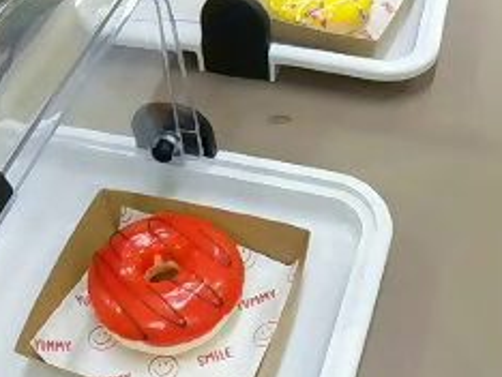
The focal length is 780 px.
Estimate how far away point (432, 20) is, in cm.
59.2
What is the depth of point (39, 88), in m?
0.35
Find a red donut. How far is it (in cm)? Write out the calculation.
Pixel: (166, 279)
Opposite edges: (113, 334), (218, 229)
Apparent size = sqrt((218 - 113)**2 + (334 - 229)**2) = 148 px
Actual size ~ 9.1 cm
Distance from the camera = focal length * actual size / apparent size = 780 * 9.1 / 148 = 48.0 cm
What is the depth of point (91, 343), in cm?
45.9
